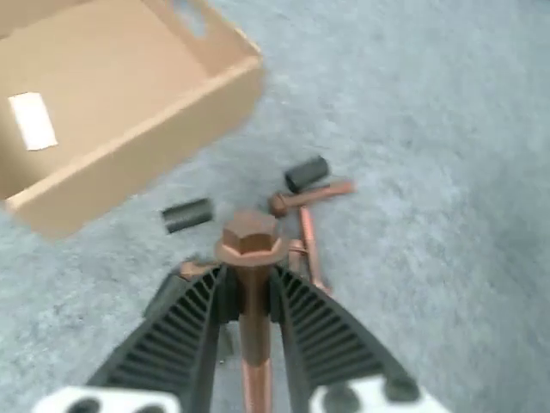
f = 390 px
Which sits further from the lens, the box at pixel column 147, row 146 or pixel column 418, row 46?

Pixel column 418, row 46.

Judging from the image, how far is pixel column 418, row 46 from the box at pixel column 147, row 146?

30.5 cm.

camera to pixel column 495, row 142 distance pls

37.4 cm.

In this picture, how far from the camera is pixel column 534, row 325?

30.9 cm.

